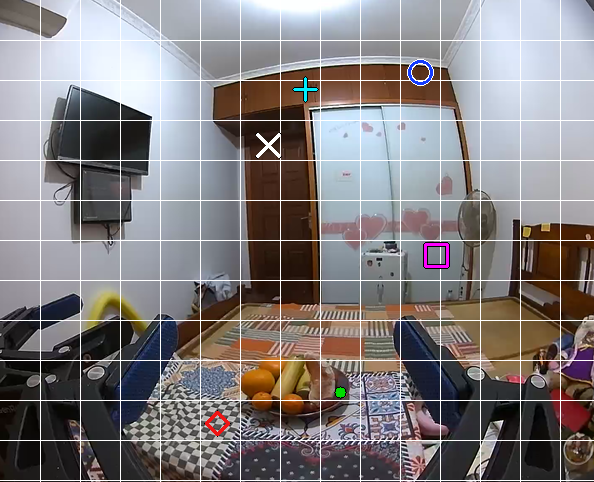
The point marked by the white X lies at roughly 305 cm from the camera.
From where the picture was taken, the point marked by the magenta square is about 213 cm away.
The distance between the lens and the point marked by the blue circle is 201 cm.
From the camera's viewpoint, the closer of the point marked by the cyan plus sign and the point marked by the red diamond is the point marked by the red diamond.
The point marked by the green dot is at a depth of 41 cm.
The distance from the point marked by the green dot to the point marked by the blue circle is 283 cm.
